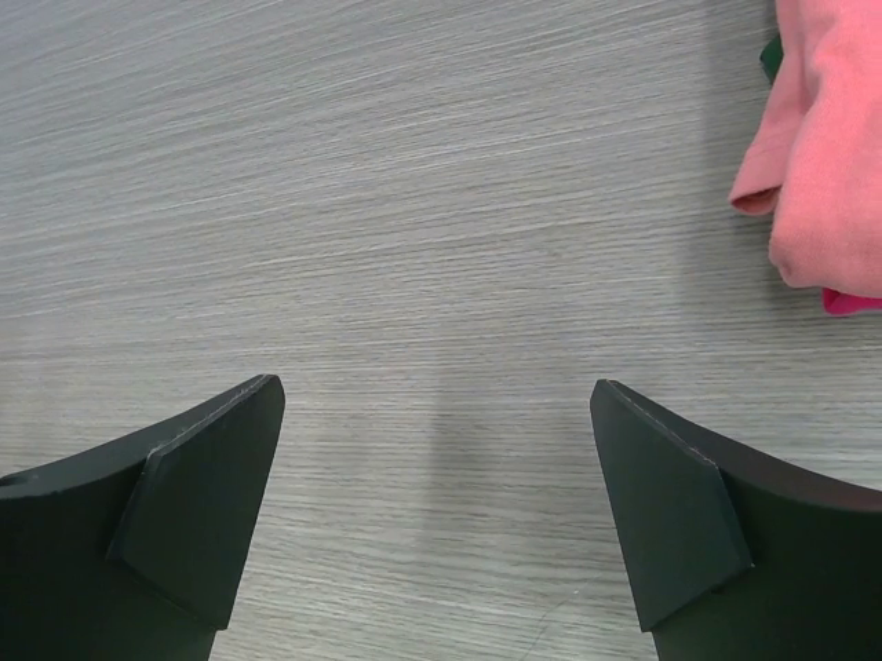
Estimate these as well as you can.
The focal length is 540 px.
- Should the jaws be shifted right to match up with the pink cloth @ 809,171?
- yes
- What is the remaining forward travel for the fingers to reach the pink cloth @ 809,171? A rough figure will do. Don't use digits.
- thirty-eight millimetres
